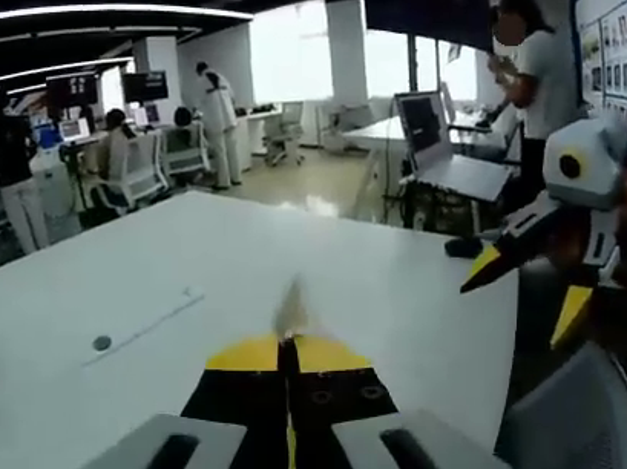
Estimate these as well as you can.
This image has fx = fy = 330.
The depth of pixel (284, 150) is 16 feet.
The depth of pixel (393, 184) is 11 feet.
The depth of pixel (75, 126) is 8 feet.
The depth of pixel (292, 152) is 16 feet.
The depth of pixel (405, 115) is 3 feet.
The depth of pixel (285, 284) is 2 feet.
